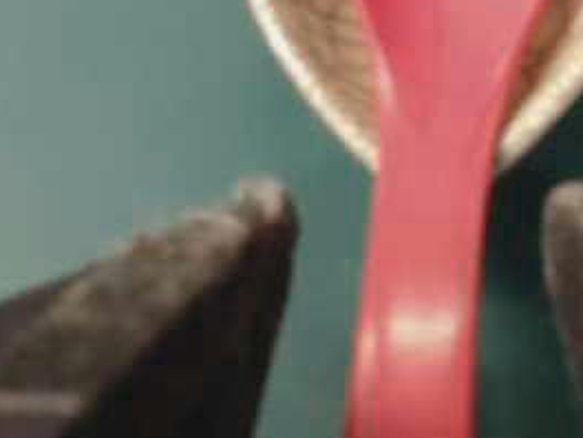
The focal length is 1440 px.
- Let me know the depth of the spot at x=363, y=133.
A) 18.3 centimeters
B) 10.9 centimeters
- A
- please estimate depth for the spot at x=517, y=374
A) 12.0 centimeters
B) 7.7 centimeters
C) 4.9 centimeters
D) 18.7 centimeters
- D
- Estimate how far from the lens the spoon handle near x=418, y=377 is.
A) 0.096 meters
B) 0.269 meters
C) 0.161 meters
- C
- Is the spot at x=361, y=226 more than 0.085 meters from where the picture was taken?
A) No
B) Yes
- B
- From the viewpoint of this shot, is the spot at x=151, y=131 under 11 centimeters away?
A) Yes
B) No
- B
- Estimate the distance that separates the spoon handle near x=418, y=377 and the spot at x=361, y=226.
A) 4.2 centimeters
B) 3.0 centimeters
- A
